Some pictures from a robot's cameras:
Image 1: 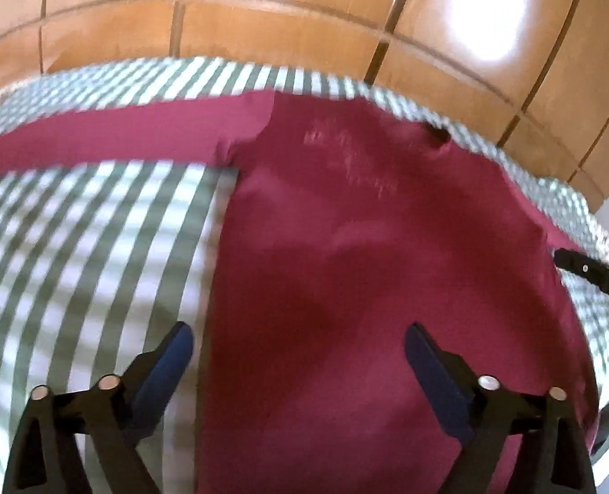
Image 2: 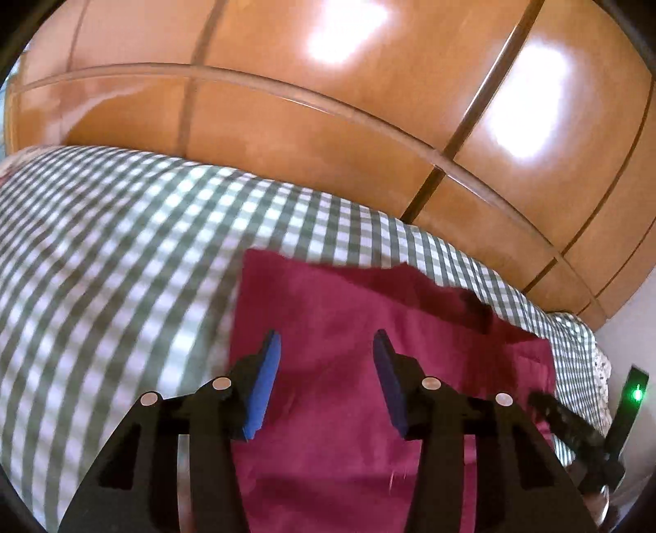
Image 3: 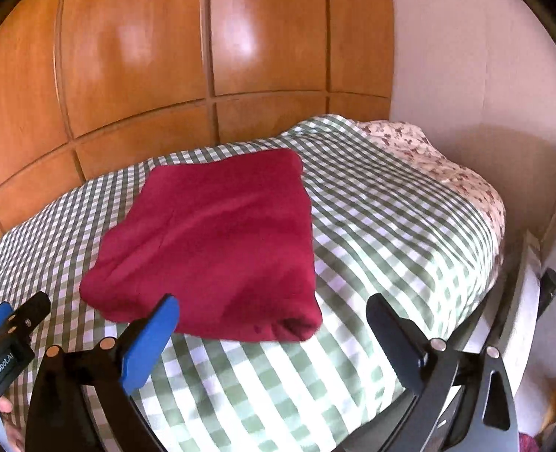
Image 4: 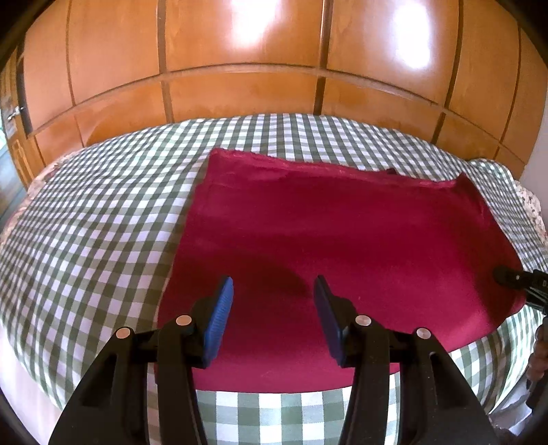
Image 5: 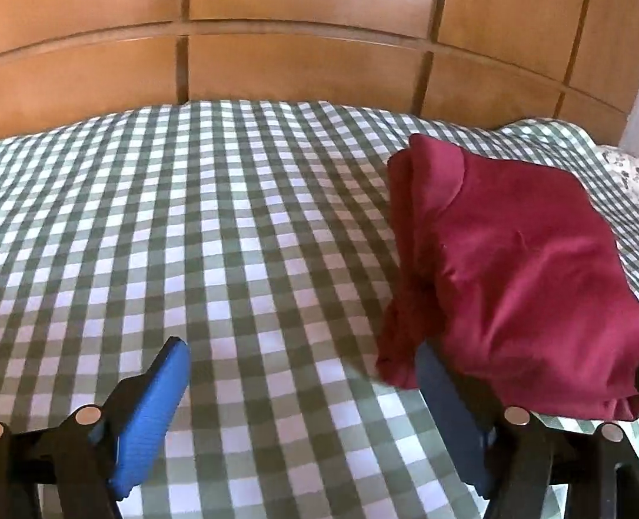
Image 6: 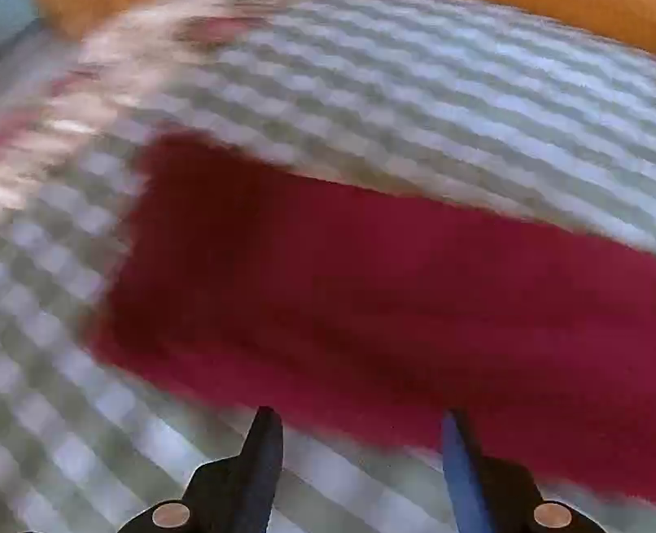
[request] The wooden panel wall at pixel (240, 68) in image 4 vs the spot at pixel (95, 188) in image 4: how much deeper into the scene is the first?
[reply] 122 mm
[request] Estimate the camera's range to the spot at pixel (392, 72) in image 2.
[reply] 235 mm
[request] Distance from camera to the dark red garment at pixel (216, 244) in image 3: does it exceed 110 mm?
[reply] yes
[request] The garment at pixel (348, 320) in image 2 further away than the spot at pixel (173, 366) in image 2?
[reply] yes
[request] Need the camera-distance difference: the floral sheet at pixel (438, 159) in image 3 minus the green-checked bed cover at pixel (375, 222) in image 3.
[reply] 219 mm
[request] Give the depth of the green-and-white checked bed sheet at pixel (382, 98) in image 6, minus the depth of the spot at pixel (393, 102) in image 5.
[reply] -292 mm
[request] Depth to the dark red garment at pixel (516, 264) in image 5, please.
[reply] 215 mm
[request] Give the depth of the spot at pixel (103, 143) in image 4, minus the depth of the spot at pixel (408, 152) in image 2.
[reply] 71 mm
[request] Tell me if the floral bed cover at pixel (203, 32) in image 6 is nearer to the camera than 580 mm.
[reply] yes
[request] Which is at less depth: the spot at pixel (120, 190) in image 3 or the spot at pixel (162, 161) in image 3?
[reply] the spot at pixel (120, 190) in image 3
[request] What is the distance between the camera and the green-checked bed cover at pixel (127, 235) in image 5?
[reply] 260 mm
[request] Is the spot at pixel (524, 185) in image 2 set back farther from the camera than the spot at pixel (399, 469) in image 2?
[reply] yes
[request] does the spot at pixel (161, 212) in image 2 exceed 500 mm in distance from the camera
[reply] no
